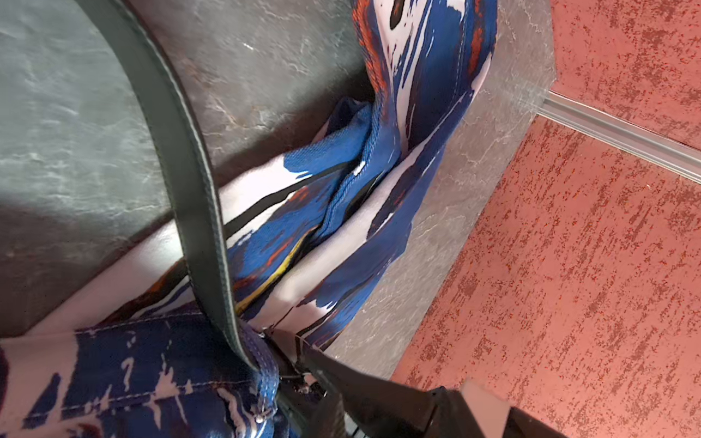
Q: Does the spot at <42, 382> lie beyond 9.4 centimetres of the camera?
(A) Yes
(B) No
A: (A) Yes
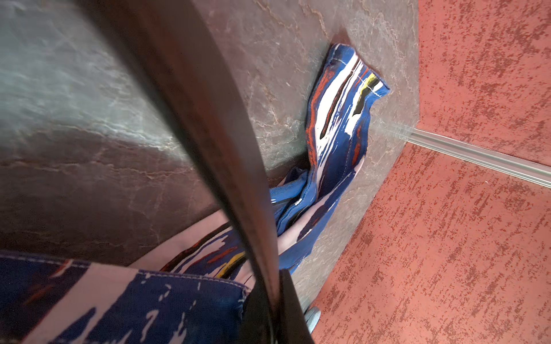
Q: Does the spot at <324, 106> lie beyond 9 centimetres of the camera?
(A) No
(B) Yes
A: (B) Yes
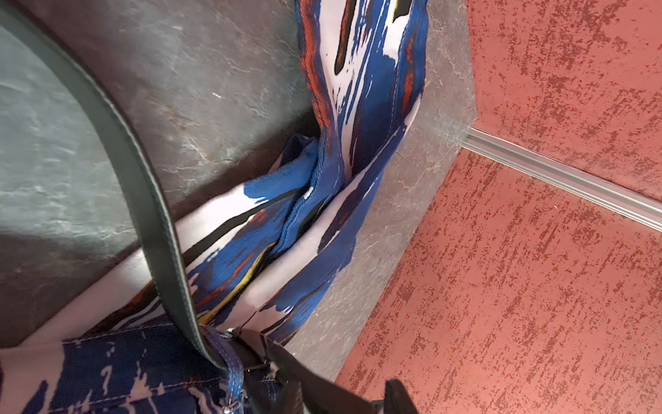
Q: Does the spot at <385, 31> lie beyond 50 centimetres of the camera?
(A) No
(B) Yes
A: (A) No
